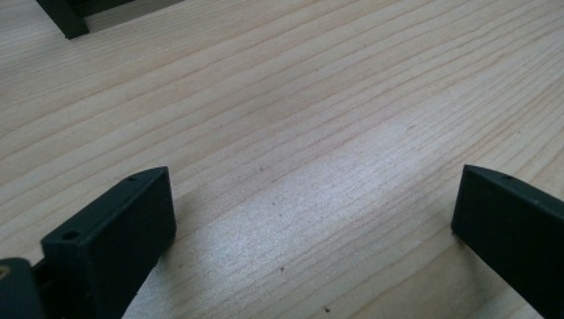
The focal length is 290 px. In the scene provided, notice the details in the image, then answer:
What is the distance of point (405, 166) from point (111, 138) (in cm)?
9.8

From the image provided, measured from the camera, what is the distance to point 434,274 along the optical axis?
0.077m

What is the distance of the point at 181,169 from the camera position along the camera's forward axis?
9.2 centimetres

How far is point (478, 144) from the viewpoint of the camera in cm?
9.6

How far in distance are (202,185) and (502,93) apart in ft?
0.368

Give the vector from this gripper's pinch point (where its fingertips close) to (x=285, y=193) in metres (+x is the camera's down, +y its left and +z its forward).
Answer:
(0.003, 0.009, -0.025)

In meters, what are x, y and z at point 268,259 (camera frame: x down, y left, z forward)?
(0.027, 0.004, 0.079)

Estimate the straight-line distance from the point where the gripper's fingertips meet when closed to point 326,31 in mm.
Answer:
63

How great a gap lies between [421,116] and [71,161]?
11.9 cm

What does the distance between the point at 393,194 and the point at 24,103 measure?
132mm

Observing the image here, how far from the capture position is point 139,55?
0.115 meters

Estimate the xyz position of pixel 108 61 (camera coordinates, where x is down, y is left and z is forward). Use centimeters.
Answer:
(-3.9, 6.9, 11.3)

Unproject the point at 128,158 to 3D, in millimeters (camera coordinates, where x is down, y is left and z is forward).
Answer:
(0, 50, 94)

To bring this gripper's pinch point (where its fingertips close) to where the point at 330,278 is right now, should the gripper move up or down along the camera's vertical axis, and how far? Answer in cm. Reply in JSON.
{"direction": "down", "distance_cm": 2.4}

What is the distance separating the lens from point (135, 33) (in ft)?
0.396

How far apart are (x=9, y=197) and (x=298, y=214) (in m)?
0.088

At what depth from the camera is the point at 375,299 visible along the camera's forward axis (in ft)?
0.244

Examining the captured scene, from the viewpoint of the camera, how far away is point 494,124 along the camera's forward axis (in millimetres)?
100

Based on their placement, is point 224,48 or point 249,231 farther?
point 224,48

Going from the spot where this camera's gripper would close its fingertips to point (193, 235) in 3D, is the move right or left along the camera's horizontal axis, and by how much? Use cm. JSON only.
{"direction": "left", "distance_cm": 3.5}

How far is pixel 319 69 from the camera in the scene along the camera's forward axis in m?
0.111

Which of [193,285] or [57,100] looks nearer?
[193,285]

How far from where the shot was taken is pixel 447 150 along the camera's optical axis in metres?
0.095
